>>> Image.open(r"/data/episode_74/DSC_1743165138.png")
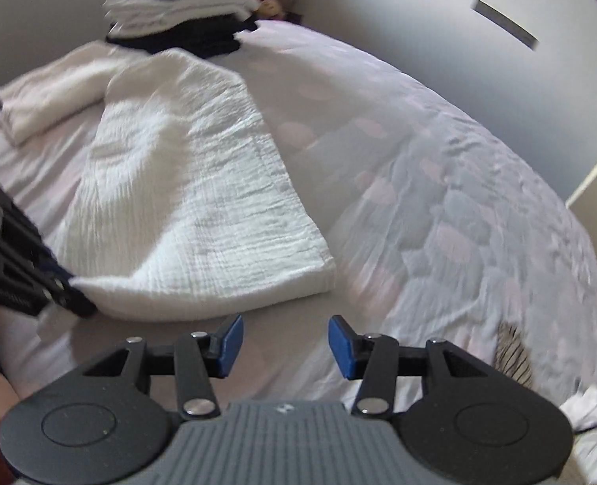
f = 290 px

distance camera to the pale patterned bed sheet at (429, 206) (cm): 43.9
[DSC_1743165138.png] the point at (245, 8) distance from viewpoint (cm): 59.4
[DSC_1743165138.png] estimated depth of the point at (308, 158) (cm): 41.8
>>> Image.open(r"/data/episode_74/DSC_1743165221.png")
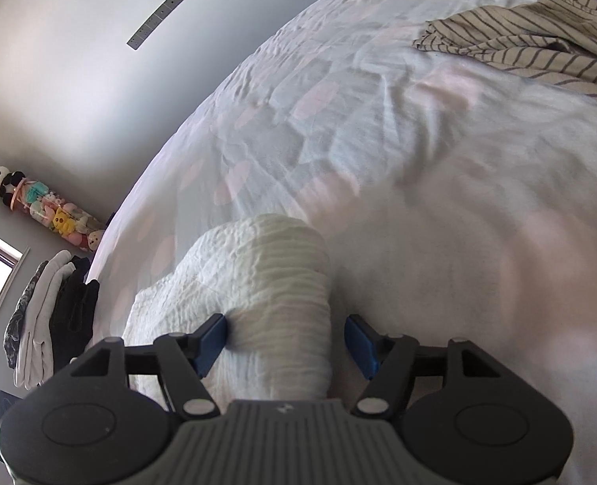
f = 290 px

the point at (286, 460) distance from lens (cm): 4.1
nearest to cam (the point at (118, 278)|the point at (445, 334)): point at (445, 334)
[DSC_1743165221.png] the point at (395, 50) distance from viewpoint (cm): 27.2
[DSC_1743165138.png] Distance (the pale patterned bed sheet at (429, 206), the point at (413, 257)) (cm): 12.7
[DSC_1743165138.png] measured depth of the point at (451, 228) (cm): 42.2
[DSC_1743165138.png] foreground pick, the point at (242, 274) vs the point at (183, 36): point at (242, 274)
